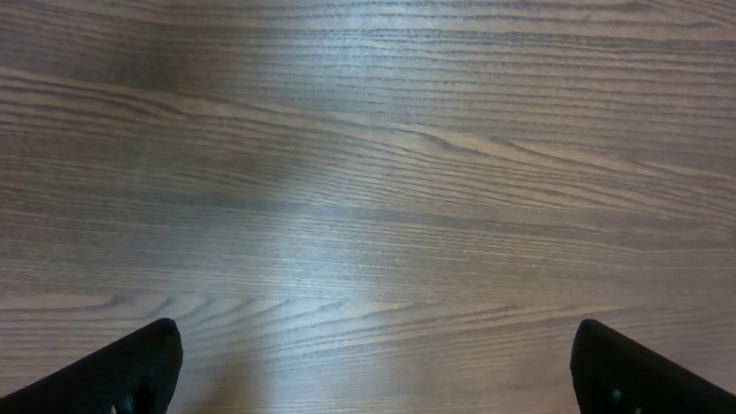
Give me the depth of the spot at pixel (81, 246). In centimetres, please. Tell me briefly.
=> Close to 27.3 cm.
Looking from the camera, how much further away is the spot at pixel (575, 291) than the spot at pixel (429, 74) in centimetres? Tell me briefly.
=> 11.8 cm behind.
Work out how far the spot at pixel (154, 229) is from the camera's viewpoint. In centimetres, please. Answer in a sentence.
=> The camera is 27.9 cm from the spot at pixel (154, 229).
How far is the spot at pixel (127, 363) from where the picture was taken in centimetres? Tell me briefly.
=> 7.6 cm from the camera.
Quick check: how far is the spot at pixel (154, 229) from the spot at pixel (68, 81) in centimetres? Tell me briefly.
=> About 11.0 cm apart.
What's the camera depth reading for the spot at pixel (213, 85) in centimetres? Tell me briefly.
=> Roughly 25.0 cm.
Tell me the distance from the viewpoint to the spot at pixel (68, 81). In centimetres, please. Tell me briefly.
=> Approximately 23.3 cm.
